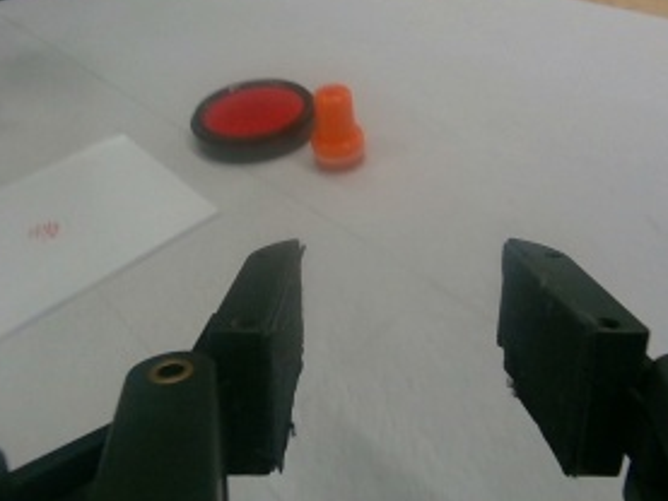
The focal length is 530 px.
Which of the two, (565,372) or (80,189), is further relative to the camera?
(80,189)

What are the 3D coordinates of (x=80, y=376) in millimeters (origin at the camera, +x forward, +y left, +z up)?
(186, 88, -44)

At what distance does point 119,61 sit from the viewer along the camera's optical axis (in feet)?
1.264

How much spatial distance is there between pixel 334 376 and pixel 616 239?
0.126m

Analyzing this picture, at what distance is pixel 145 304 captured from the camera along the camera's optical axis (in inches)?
8.20

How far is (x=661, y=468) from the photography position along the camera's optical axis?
0.062m

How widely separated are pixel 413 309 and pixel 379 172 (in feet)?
0.286

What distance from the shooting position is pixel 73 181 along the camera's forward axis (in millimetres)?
276

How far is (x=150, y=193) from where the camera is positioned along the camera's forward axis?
26.1 centimetres

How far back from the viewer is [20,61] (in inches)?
15.81

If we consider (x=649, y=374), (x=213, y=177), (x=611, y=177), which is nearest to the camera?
(x=649, y=374)

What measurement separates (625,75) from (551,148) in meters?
0.093

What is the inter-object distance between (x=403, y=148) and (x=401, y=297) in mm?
100

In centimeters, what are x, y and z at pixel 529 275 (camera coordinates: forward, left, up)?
(8.5, -3.2, -0.4)

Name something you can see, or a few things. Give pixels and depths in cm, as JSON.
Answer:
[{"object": "dish", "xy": [252, 116], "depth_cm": 28.2}]

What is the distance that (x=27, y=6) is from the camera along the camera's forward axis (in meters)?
0.494

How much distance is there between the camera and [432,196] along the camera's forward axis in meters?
0.237

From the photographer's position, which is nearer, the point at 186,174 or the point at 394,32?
the point at 186,174
